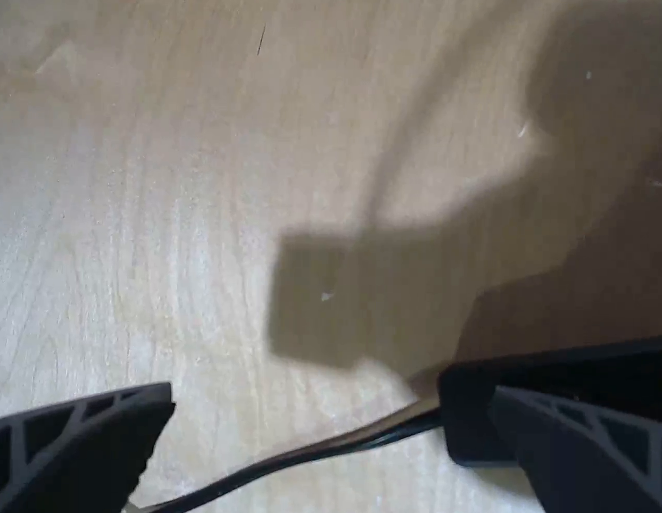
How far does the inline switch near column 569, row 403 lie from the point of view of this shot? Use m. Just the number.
0.092
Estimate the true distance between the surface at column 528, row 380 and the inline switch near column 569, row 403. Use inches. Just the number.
1.0
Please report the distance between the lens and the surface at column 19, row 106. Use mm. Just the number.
257
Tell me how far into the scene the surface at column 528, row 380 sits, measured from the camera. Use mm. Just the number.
117
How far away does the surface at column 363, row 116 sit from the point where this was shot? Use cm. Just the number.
15.7
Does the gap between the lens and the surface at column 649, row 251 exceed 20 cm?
No
